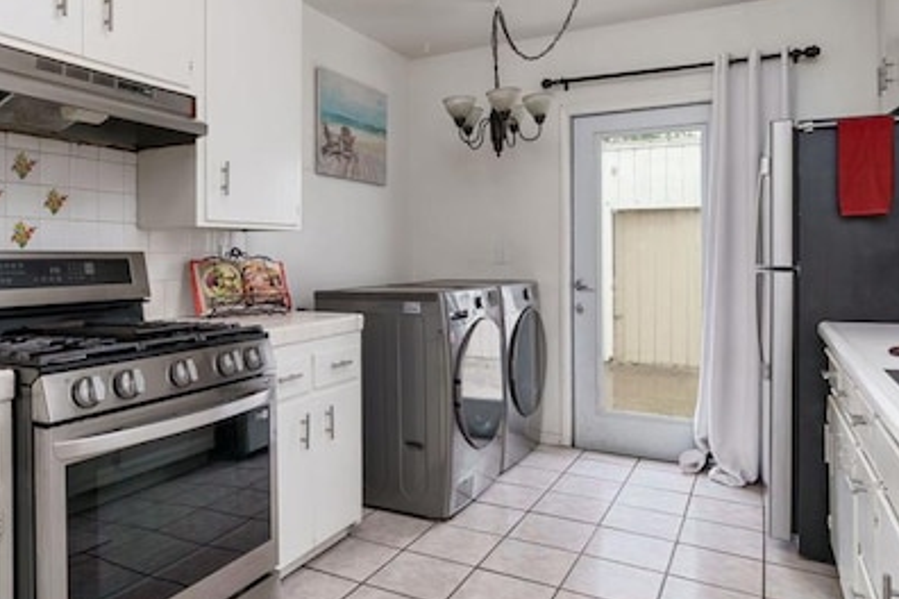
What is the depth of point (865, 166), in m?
2.506
